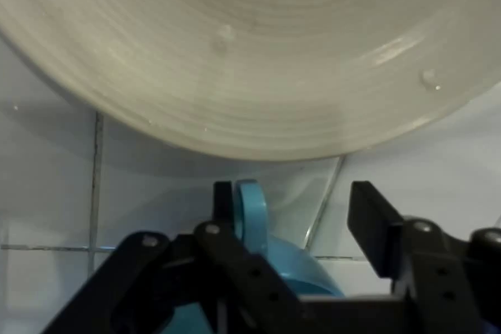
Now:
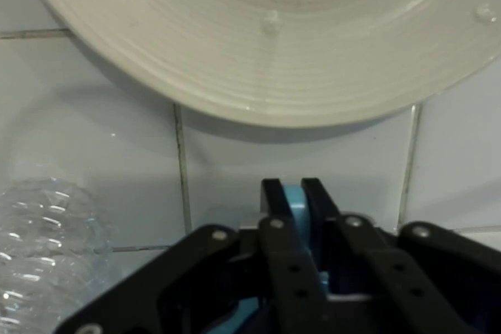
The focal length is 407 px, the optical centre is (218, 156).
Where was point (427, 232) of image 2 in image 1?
on the gripper
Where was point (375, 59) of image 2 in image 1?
[321, 100]
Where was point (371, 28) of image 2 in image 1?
[323, 67]
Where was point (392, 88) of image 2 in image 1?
[331, 133]
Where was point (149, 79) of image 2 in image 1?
[71, 80]
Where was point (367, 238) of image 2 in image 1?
on the gripper
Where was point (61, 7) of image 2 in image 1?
out of view
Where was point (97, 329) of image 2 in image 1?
on the gripper
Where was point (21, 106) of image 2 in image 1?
out of view
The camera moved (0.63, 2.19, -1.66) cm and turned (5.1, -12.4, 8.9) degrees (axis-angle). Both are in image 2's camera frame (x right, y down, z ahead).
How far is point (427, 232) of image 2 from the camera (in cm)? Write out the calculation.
In image 1: it moves with the camera, so can't triangulate
Estimated depth ≈ 11.9 cm
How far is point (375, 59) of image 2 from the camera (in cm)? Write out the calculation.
In image 1: (321, 100)
Lens distortion: small
Without the rotation = (321, 100) rotated by (-5.1, 12.4, -8.9) degrees = (412, 110)
Shift in y = 110 - 59 = 51 px
Pixels from centre = 110 - 156 = -46 px
Depth = (focal length * move down - pixels from centre * move ahead) / shift = (407 * 2.19 - (-46) * (-1.66)) / 51 = (891.33 - 76.36) / 51 = 814.97 / 51 = 16.0 cm
